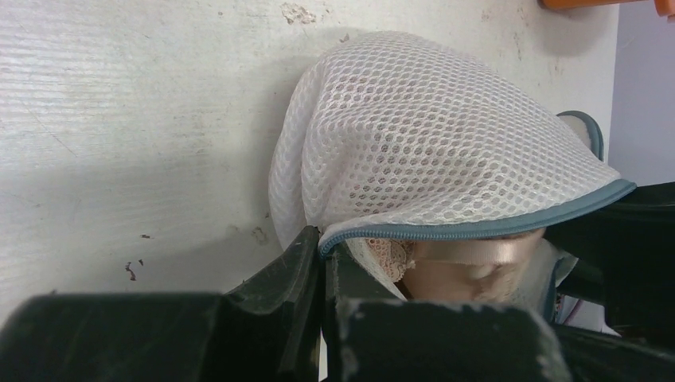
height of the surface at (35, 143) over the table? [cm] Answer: Its height is 0.0 cm.
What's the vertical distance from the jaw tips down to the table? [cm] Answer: The tips are 5.1 cm up.
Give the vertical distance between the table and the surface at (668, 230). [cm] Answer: Its height is 14.4 cm.
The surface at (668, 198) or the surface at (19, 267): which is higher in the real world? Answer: The surface at (668, 198) is higher.
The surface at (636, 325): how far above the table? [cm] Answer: It's 13.7 cm up.
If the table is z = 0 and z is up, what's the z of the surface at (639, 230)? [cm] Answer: It's 13.5 cm up.
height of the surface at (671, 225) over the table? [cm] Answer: Its height is 14.5 cm.
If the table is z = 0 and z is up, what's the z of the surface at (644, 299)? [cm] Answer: Its height is 13.8 cm.
